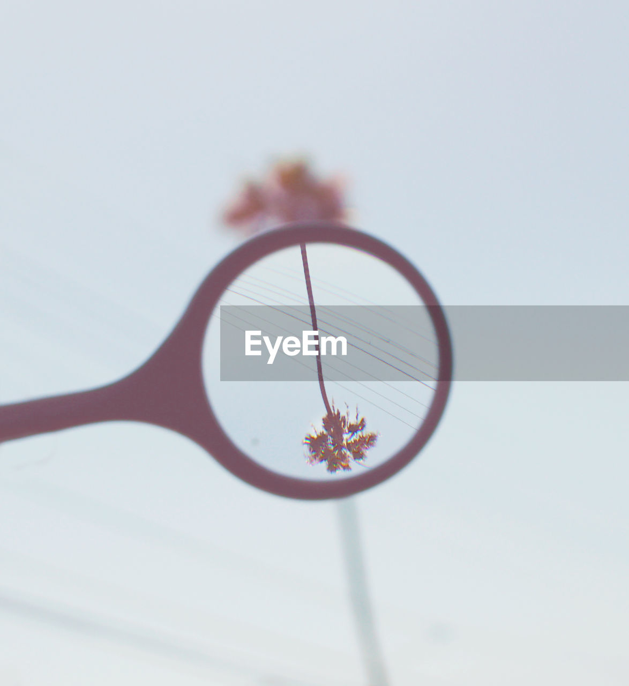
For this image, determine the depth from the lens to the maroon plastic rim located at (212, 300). It's 21.8 centimeters away.
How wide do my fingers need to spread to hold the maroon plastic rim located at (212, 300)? 8.0 centimeters or so.
